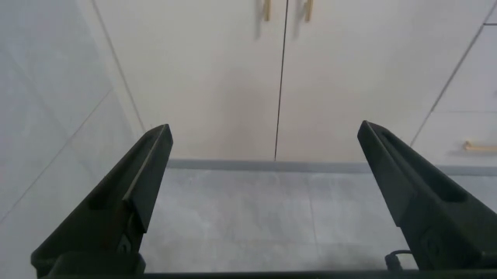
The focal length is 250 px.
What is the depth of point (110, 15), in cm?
53.9
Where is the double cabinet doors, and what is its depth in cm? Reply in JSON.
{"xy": [233, 77], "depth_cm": 64.7}
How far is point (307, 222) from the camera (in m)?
0.841
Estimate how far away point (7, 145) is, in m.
0.380
